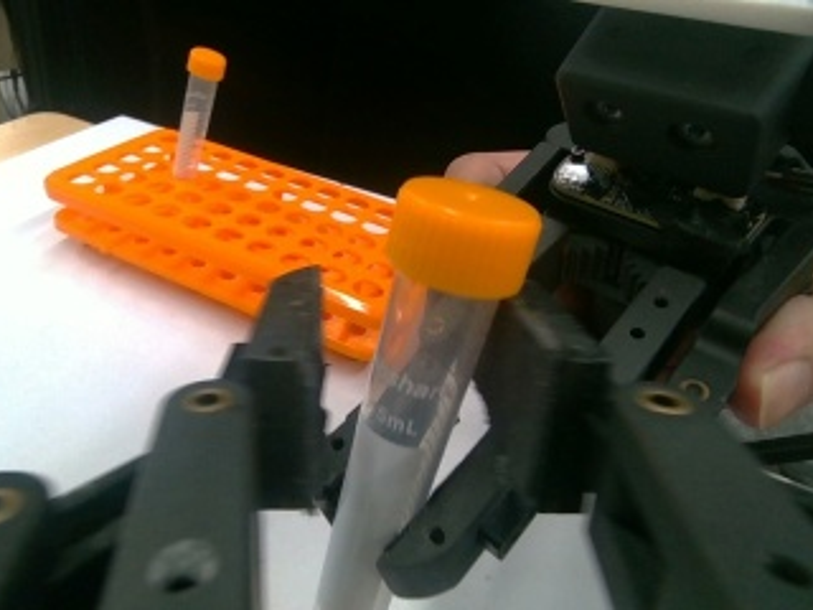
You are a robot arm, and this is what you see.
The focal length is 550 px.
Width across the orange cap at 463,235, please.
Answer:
0.021 m
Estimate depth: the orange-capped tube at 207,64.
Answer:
Roughly 0.320 m from the viewpoint.
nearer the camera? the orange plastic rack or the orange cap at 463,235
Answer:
The closer one is the orange cap.
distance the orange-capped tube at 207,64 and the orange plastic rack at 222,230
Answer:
That's roughly 0.096 m.
